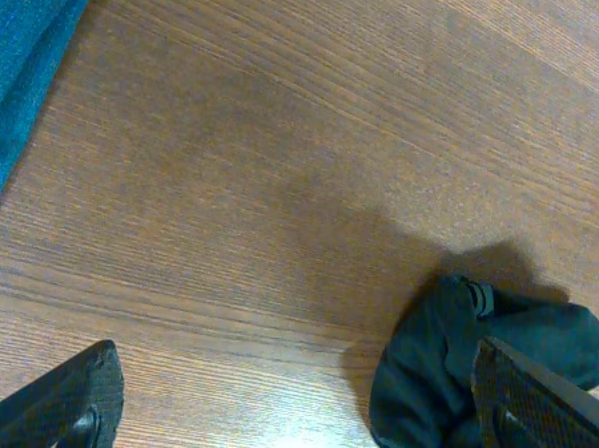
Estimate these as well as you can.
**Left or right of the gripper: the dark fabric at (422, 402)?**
right

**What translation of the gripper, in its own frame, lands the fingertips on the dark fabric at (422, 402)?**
right by 0.079 m, down by 0.161 m, forward by 0.123 m

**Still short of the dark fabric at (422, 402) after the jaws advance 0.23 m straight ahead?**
no

